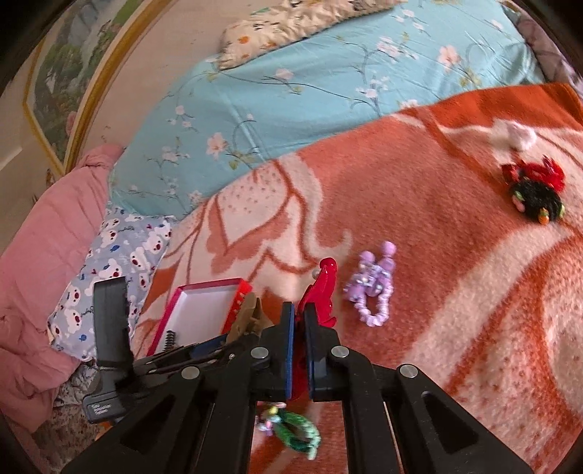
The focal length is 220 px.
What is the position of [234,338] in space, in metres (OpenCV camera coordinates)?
(-0.061, 0.088, 0.206)

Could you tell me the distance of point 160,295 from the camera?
520 mm

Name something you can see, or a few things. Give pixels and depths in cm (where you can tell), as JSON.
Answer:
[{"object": "red velvet bow clip", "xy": [323, 292]}, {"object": "white pompom", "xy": [517, 136]}, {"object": "green scrunchie", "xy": [299, 432], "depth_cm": 16.0}]

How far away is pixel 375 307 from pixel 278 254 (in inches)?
8.03

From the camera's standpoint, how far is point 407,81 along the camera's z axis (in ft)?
1.057

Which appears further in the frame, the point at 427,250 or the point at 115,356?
the point at 427,250

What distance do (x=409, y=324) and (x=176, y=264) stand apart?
569 millimetres

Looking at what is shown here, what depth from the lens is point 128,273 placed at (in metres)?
0.511

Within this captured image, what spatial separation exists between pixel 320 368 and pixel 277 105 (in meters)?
0.474

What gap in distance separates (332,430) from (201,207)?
0.585 metres

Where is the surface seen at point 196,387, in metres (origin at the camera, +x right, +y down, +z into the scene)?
(-0.033, 0.046, 0.060)

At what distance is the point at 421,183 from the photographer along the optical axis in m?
0.266

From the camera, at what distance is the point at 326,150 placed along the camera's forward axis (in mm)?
396

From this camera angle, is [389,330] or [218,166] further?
[218,166]

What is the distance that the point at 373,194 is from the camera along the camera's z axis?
1.036 ft

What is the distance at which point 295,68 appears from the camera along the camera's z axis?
0.345m

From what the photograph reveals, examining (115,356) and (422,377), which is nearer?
(422,377)

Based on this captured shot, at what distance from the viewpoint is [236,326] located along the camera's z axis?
0.218 meters
